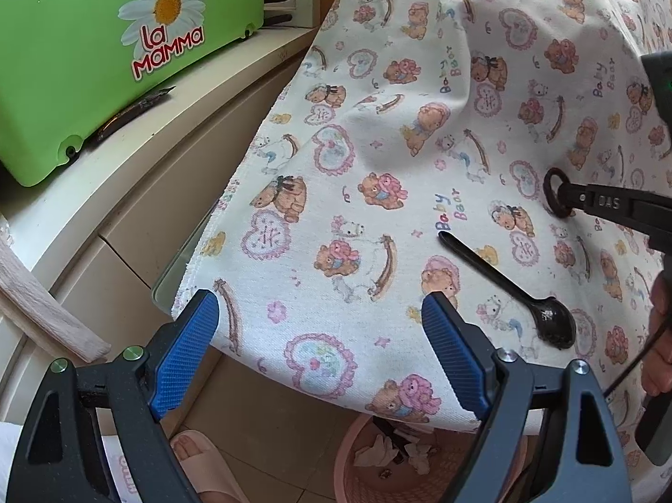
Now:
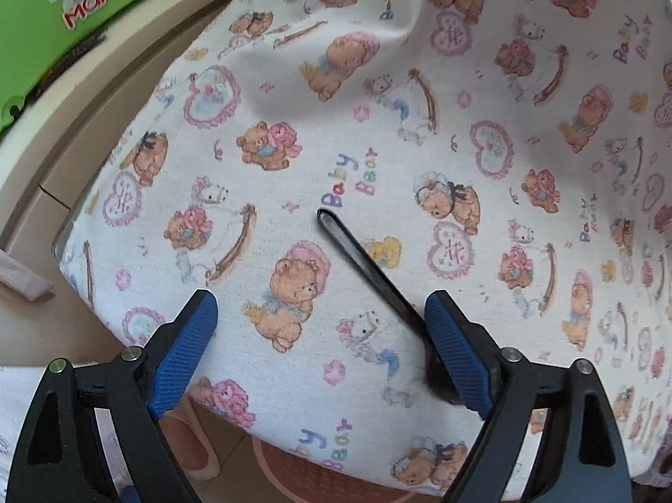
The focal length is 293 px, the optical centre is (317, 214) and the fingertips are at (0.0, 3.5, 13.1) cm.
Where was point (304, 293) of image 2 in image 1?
[447, 292]
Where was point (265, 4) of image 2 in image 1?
[333, 78]
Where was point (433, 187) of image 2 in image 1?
[499, 210]
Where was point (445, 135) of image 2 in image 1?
[495, 174]
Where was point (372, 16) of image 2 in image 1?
[434, 90]
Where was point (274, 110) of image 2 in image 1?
[381, 164]
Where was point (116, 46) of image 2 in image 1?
[191, 104]
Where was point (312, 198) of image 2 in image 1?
[429, 226]
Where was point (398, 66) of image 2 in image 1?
[457, 127]
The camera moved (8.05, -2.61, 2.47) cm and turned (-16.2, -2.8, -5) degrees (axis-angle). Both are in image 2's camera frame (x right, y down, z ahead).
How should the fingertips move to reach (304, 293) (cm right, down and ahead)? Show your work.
Same point in image 1: (447, 292)
Lens distortion: too large to triangulate
Depth ≈ 12.0 cm
Right of the camera ≈ -0.6 cm
Down from the camera ≈ 3.4 cm
From the fingertips = (right, down, depth) − fingertips = (-0.6, 3.4, 12.0) − (0.0, 3.5, 13.1) = (-0.6, -0.1, -1.1) cm
Would closing now pinch that exact spot? yes
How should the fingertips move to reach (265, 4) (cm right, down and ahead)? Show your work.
Same point in image 1: (333, 78)
Lens distortion: too large to triangulate
Depth ≈ 18.0 cm
Right of the camera ≈ -4.0 cm
Down from the camera ≈ -16.2 cm
From the fingertips = (right, down, depth) − fingertips = (-4.0, -16.2, 18.0) − (0.0, 3.5, 13.1) = (-4.0, -19.7, 4.9) cm
Would closing now pinch that exact spot? no
